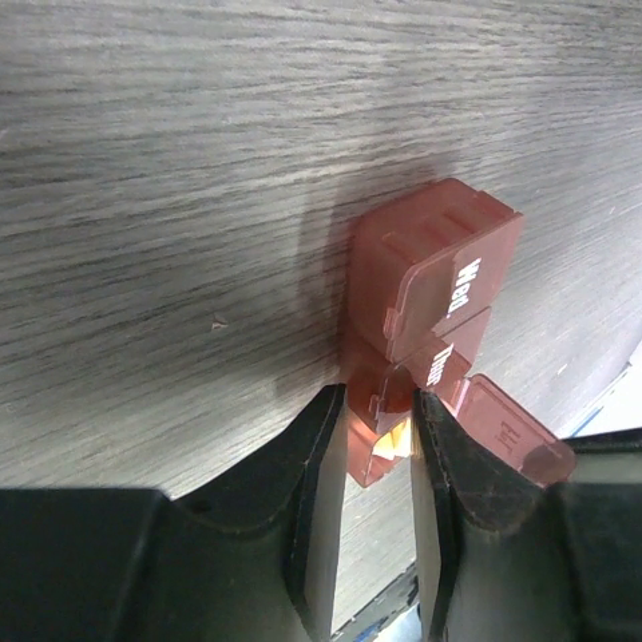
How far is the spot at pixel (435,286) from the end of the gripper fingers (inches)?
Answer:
1.6
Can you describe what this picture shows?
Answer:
Two dark gripper fingers are at a reddish translucent pill organizer with day labels and one lid open, on a grey wood-grain surface.
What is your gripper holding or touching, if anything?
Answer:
a reddish plastic pill organizer
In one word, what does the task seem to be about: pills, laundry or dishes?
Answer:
Pills
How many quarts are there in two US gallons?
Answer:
eight quarts
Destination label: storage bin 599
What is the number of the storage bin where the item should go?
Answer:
It should go in storage bin 599.
